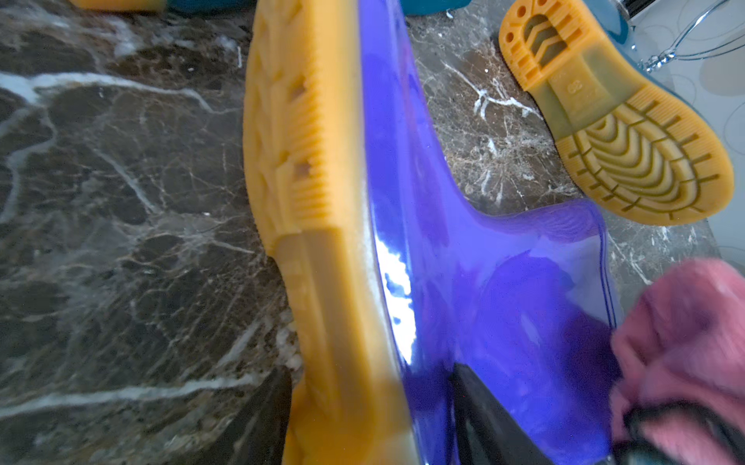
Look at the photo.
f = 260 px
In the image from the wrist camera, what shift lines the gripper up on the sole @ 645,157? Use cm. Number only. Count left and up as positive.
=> (-23.5, 4.2)
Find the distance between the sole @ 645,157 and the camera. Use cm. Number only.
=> 22.0
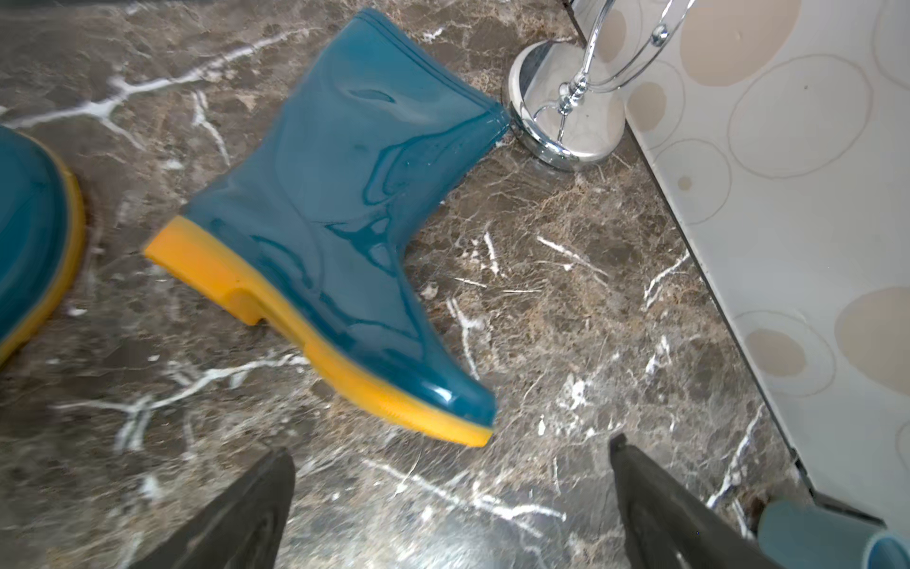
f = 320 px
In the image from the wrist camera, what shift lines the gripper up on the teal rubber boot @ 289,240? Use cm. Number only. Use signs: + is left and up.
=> (10.5, 1.8)
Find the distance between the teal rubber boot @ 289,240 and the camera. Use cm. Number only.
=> 20.7
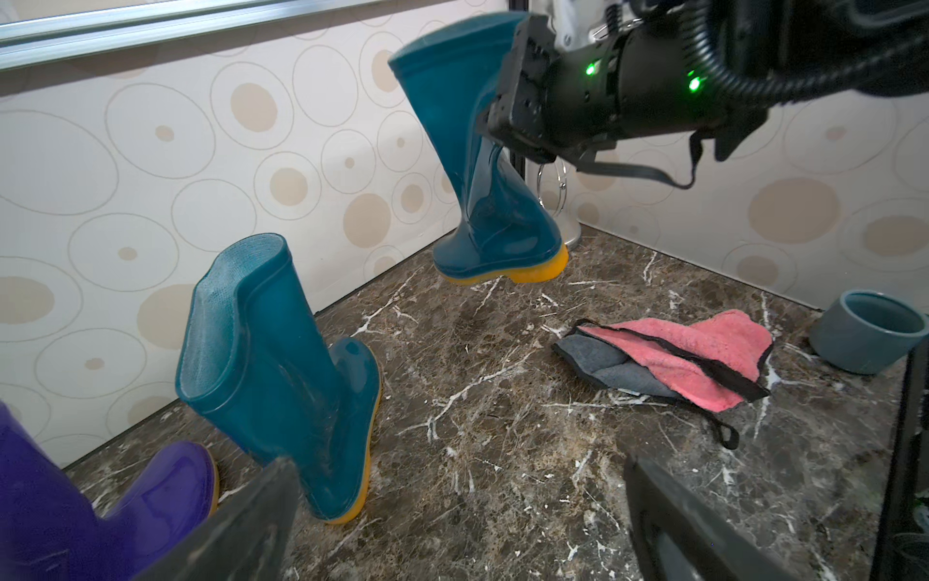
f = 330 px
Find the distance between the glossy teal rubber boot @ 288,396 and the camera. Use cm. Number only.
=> 24.5
